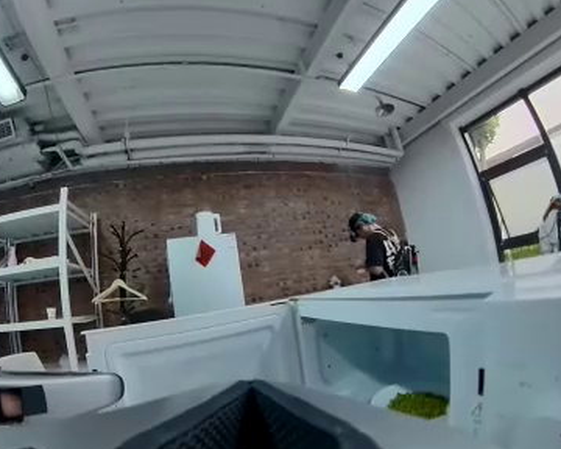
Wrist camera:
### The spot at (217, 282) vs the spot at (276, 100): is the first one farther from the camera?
no

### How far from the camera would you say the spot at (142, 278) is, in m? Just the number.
1.83

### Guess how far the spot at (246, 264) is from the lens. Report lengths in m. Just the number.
2.20

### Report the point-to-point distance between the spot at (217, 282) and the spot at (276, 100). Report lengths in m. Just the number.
1.84

